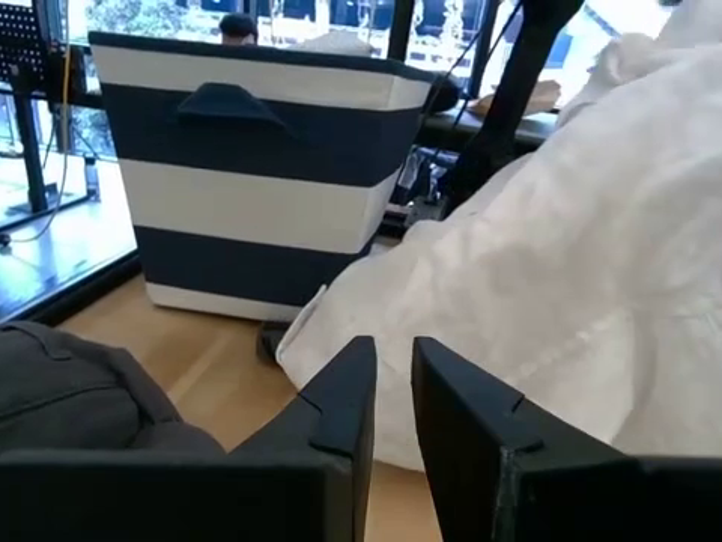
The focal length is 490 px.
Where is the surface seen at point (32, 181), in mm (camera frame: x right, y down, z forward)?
(-1938, -529, 2765)

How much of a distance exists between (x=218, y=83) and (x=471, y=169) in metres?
0.463

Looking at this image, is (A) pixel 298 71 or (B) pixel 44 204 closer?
(A) pixel 298 71

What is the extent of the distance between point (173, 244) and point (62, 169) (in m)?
3.285

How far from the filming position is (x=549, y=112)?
1306mm

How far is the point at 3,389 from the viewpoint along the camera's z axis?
24.2cm

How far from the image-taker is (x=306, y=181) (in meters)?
0.393

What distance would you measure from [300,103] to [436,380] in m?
0.311

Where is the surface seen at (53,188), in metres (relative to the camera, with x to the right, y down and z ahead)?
(-1.952, -0.521, 2.985)

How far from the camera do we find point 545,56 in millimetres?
653

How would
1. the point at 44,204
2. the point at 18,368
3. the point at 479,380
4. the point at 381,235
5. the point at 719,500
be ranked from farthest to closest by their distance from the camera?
the point at 44,204 → the point at 381,235 → the point at 18,368 → the point at 479,380 → the point at 719,500

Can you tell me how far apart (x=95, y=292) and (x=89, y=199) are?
3.058 meters

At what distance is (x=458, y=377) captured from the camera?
0.270 ft

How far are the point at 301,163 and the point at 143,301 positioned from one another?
265 millimetres

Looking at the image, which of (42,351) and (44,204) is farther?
(44,204)

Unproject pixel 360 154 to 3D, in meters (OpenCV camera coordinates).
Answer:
(-0.001, -0.090, 0.376)

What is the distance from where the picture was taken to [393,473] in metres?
0.356

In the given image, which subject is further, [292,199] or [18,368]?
[292,199]

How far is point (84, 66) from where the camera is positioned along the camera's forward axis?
82.70 inches

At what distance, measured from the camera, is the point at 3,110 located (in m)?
3.371

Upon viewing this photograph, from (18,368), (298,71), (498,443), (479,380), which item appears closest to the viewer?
(498,443)

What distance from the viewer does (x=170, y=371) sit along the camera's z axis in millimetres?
427

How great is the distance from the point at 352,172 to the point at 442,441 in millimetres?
323
